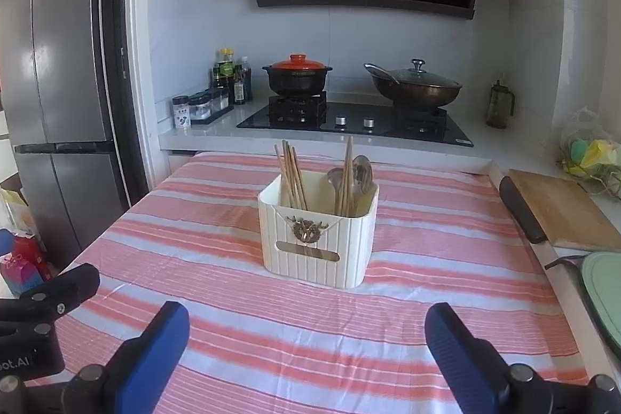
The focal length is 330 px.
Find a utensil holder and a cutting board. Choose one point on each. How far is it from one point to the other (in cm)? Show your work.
Utensil holder: at (315, 245), depth ≈ 45.2 cm
Cutting board: at (561, 207), depth ≈ 53.2 cm
Gap across the image ≈ 52.5 cm
Depth gap = 53.2 - 45.2 = 8.0 cm
Total distance = sqrt(gap across the image^2 + depth gap^2) = sqrt(52.5^2 + 8.0^2) = 53.1 cm
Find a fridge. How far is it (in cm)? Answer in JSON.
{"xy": [63, 137], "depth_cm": 101.2}
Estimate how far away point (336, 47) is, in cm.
127.1
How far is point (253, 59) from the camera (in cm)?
135.1
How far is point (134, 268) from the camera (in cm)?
50.5
